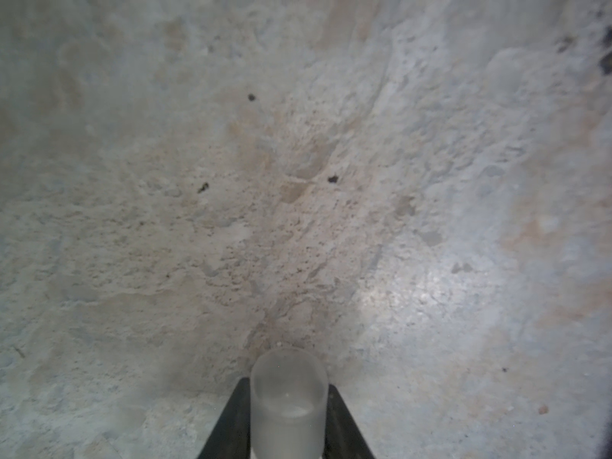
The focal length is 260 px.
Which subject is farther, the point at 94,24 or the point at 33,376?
the point at 33,376

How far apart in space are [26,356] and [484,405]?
0.178 metres

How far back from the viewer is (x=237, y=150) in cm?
7.6

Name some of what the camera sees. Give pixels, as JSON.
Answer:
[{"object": "small frosted cylinder", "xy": [288, 397]}]

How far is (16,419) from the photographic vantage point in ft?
0.304

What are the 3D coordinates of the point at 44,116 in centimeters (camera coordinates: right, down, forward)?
(-7.7, -3.1, 7.0)

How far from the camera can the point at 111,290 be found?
0.083m

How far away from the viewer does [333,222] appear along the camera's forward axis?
83 mm

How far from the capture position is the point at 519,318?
0.310ft

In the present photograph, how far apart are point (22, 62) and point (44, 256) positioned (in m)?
0.055

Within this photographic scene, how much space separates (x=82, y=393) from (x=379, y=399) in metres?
0.119

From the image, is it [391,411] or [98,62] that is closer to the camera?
[98,62]

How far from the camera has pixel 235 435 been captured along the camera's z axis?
6.1 cm

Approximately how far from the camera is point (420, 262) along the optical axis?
0.088 m

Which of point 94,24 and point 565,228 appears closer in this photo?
point 94,24

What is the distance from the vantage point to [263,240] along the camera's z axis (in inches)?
3.25

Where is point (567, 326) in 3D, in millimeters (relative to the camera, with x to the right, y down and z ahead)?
(89, 31, 96)

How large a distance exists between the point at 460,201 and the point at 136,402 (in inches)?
5.38
